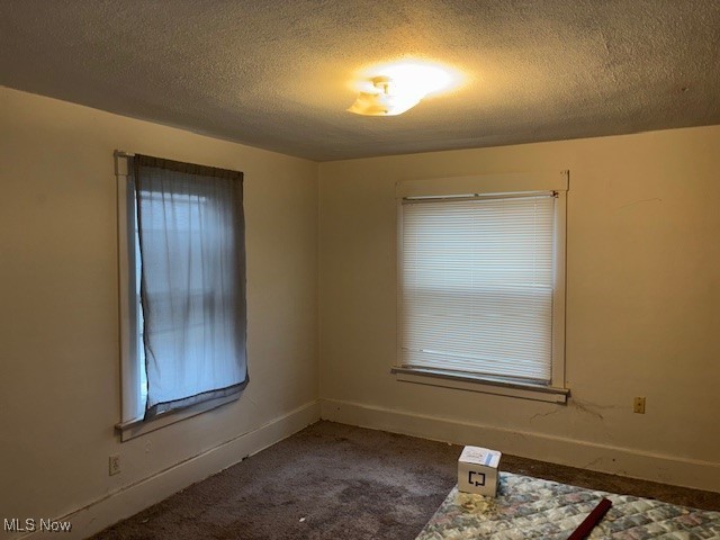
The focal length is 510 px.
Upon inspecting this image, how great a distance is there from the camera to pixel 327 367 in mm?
4316

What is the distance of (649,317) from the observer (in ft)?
10.4

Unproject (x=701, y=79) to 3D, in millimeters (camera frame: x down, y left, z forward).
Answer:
(-791, -1416, 2102)

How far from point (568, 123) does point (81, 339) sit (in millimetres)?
2868

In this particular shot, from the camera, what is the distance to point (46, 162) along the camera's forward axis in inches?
94.0

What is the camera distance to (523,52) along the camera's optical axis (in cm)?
183

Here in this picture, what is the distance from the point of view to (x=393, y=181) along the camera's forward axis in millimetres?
3938

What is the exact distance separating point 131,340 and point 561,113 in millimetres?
2611

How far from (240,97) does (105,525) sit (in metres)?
2.28

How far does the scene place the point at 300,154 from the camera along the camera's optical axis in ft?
12.7

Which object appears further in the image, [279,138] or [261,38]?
[279,138]

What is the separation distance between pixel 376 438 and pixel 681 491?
200 centimetres

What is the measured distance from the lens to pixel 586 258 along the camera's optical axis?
331 centimetres

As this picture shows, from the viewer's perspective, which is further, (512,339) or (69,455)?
(512,339)

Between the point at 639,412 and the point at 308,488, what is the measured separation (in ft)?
6.99

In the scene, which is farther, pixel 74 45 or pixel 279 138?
pixel 279 138

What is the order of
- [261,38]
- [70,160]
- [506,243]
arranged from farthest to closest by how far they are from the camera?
[506,243]
[70,160]
[261,38]

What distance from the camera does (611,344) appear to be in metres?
3.27

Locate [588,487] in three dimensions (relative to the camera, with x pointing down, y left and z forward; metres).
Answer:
(1.32, -1.39, 3.07)

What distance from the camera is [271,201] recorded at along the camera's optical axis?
12.3 feet

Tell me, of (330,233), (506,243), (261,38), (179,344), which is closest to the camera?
(261,38)

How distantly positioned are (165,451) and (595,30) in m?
2.97

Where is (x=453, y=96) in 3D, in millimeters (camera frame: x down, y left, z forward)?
(-804, -435, 2346)
